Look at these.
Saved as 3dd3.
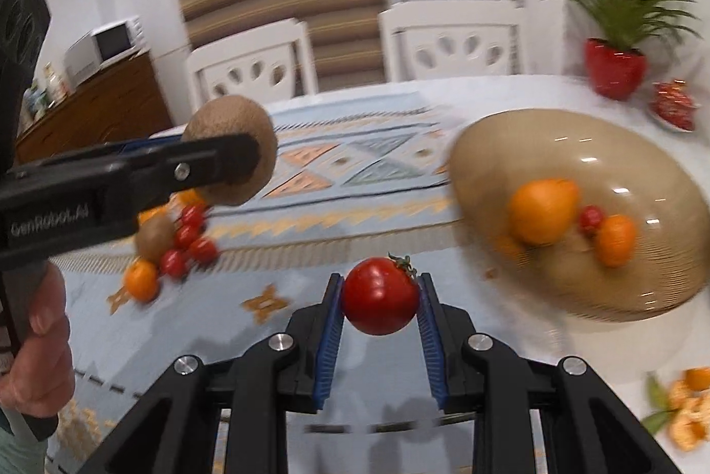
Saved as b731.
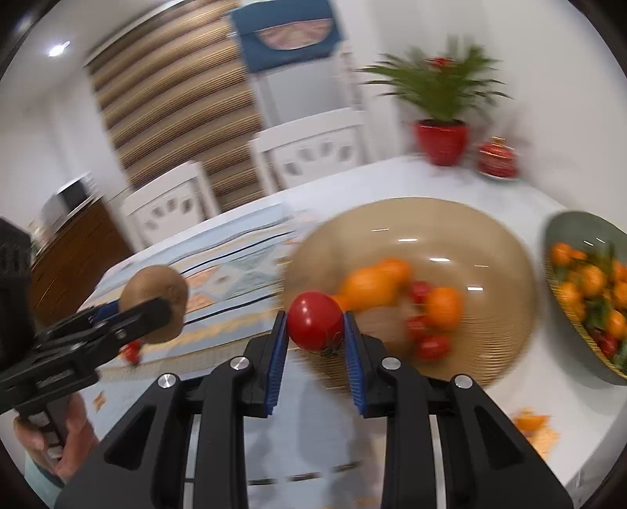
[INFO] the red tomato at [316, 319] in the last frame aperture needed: 3 cm
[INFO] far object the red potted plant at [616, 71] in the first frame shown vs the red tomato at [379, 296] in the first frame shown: the red potted plant
